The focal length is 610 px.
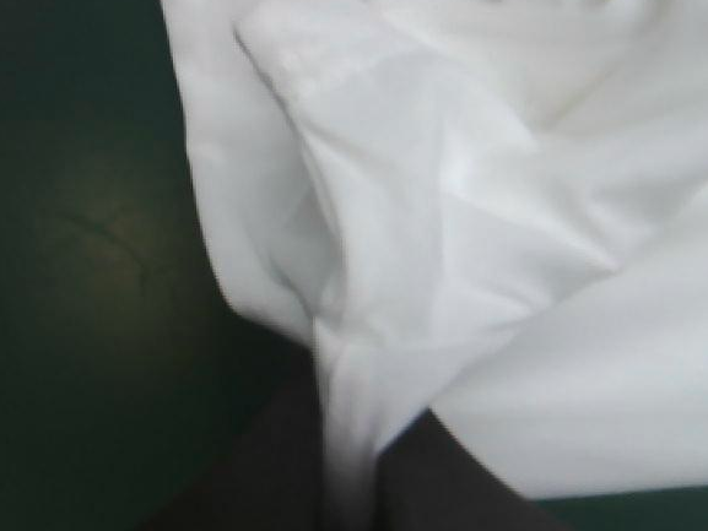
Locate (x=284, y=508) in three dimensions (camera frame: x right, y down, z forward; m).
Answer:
(-0.008, 0.026, 0.067)

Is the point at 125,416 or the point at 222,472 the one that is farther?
the point at 125,416

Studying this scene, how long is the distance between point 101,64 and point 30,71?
0.062 feet

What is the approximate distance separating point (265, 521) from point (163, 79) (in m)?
0.13

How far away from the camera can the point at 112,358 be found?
178mm

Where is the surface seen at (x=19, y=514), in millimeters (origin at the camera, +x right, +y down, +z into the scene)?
(-103, 76, 191)

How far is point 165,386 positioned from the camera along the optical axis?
0.18 meters

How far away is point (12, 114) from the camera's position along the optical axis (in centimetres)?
16.1

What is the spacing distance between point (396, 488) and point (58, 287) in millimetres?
136

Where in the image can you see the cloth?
(448, 209)

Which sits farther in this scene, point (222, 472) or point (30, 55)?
point (30, 55)

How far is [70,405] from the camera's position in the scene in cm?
18.2

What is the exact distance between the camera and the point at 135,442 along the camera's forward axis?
7.28 inches

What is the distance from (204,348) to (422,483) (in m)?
0.12

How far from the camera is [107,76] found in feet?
0.52

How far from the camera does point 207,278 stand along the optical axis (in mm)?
172

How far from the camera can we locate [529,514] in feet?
0.22
